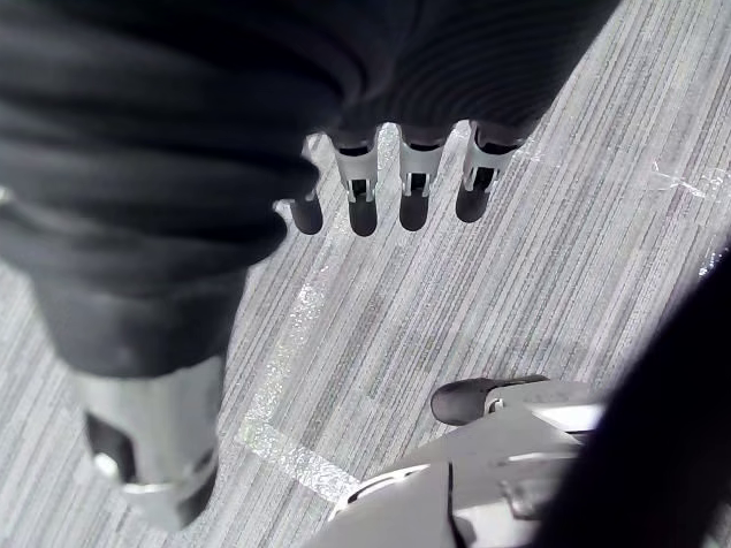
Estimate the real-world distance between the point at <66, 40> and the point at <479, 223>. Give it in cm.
61.5 centimetres
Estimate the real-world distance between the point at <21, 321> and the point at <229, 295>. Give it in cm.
108.5 centimetres
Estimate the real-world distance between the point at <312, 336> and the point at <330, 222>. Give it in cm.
22.3 centimetres
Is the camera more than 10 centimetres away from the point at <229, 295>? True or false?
false
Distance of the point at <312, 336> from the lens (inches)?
24.9 inches
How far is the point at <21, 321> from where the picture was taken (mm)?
796 millimetres
